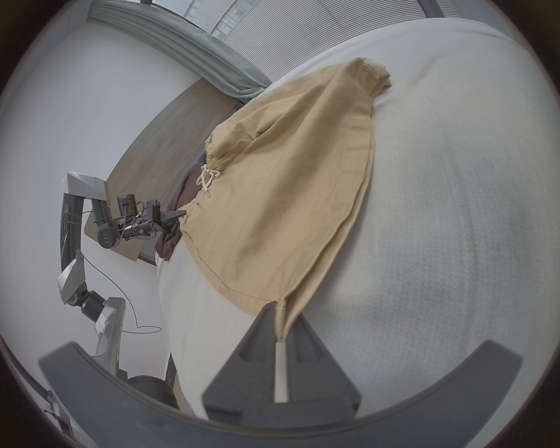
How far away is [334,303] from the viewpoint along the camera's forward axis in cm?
6.9

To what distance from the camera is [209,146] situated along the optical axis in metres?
0.35

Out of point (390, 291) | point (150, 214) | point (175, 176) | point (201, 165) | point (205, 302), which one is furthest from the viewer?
point (175, 176)

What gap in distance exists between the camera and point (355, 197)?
84mm

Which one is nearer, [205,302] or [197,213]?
[205,302]

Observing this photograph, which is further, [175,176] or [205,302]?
[175,176]

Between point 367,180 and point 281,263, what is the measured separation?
0.262 ft

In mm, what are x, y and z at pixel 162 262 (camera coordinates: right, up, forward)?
(-450, -146, 480)

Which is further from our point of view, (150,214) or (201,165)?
(201,165)

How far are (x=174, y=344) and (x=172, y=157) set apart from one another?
1041 mm

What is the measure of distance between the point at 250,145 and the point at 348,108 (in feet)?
0.62

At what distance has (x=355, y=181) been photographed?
0.09 meters

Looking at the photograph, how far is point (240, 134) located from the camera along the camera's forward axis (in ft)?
0.83

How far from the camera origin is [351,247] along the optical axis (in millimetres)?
77

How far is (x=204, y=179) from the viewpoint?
0.38 metres

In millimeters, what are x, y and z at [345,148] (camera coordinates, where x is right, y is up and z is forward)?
(49, 57, 102)

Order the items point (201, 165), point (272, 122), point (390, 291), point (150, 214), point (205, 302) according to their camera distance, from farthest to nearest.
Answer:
point (201, 165) → point (150, 214) → point (272, 122) → point (205, 302) → point (390, 291)

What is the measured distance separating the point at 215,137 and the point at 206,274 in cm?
35.4

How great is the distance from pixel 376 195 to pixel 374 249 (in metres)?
0.03

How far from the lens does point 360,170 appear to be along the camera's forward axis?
0.291 feet

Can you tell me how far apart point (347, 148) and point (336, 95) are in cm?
4.9

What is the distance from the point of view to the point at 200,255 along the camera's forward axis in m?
0.20

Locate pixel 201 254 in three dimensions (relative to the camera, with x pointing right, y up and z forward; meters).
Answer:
(-0.111, -0.043, 0.197)
